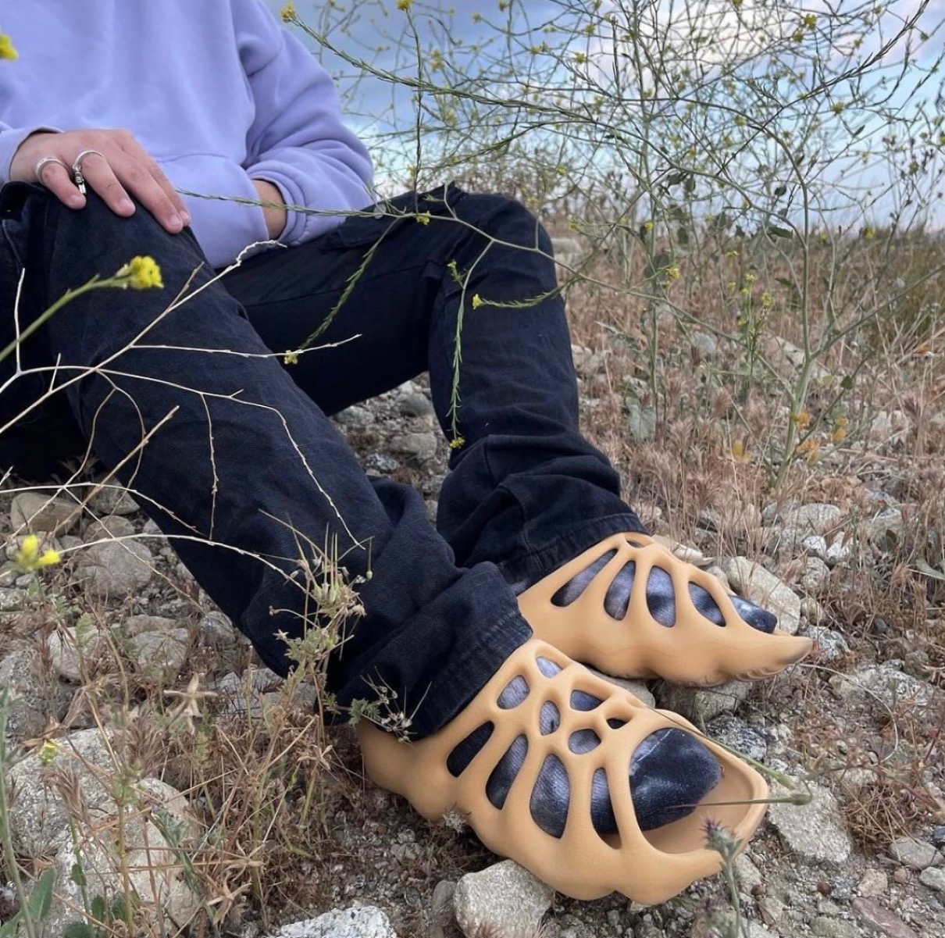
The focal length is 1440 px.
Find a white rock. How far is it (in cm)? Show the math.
Location: (109, 876)
Opposite edges: (57, 869), (183, 879)
Apparent size = √((183 − 57)² + (879 − 869)²) = 126 px
True size ≈ 7.8 cm
Depth = focal length × true size / apparent size = 1440 × 7.8 / 126 = 89.1 cm
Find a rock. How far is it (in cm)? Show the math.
Location: (48, 803)
Opposite edges: (15, 847), (103, 738)
Apparent size = √((103 − 15)² + (847 − 738)²) = 140 px
True size ≈ 9.3 cm
Depth = focal length × true size / apparent size = 1440 × 9.3 / 140 = 95.7 cm
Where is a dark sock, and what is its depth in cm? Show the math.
Location: (650, 767)
Opposite edges: (458, 747), (712, 786)
Apparent size = √((712 − 458)² + (786 − 747)²) = 257 px
True size ≈ 17.7 cm
Depth = focal length × true size / apparent size = 1440 × 17.7 / 257 = 99.2 cm
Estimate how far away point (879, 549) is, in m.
1.371
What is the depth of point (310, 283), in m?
1.403
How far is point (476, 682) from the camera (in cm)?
101.2
